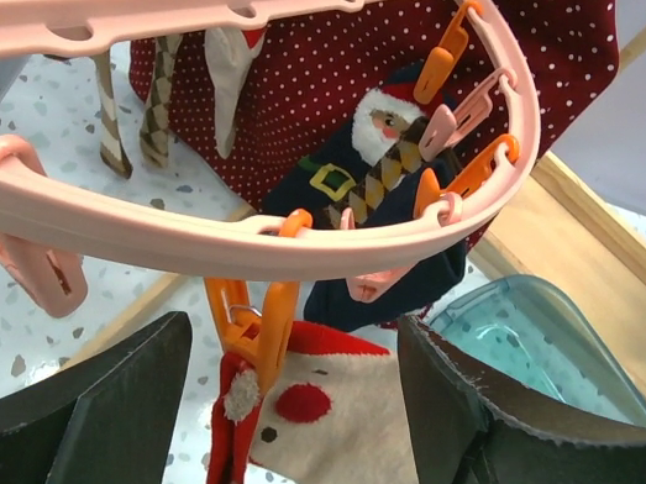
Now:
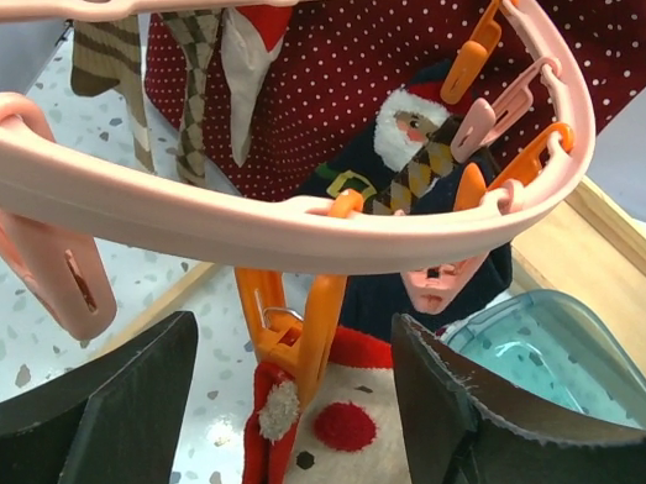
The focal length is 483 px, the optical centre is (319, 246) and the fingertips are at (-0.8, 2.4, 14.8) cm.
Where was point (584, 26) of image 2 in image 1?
[549, 31]
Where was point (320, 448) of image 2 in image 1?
[282, 423]
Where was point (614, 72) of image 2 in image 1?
[576, 75]
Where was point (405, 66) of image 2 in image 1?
[383, 64]
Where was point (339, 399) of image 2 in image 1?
[297, 381]
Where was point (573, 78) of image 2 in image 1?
[527, 88]
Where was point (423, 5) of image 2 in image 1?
[398, 8]
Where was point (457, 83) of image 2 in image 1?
[428, 85]
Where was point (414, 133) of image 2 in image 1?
[389, 131]
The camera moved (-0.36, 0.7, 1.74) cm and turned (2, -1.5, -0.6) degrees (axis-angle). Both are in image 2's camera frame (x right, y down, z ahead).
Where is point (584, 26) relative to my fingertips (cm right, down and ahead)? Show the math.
Same point in image 1: (549, 31)
Lens distortion: small
With the camera's turn undone = (549, 31) rotated by (-2, 1.5, 0.6) degrees = (563, 51)
Parallax in y = 51 - 26 = 25 px
Pixels from centre = 51 - 246 = -195 px
Depth = (focal length × move down - pixels from centre × move ahead) / parallax = (483 × 0.7 - (-195) × 1.74) / 25 = (338.1 - (-339.3)) / 25 = 677.4 / 25 = 27.1 cm
Right of the camera ≈ 15.1 cm
Down from the camera ≈ -12.5 cm
Offset = (right, down, depth) - fingertips = (15.1, -12.5, 27.1) - (-0.8, 2.4, 14.8) = (15.9, -14.9, 12.3) cm
Is that point where the fingertips would close? no
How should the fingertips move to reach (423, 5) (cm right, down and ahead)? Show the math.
Same point in image 1: (398, 8)
Lens distortion: small
With the camera's turn undone = (398, 8) rotated by (-2, 1.5, 0.6) degrees = (412, 28)
Parallax in y = 28 - 5 = 23 px
Pixels from centre = 28 - 246 = -218 px
Depth = (focal length × move down - pixels from centre × move ahead) / parallax = (483 × 0.7 - (-218) × 1.74) / 23 = (338.1 - (-379.32)) / 23 = 717.42 / 23 = 31.2 cm
Right of the camera ≈ 6.8 cm
Down from the camera ≈ -15.7 cm
Offset = (right, down, depth) - fingertips = (6.8, -15.7, 31.2) - (-0.8, 2.4, 14.8) = (7.6, -18.1, 16.4) cm
Is that point where the fingertips would close? no
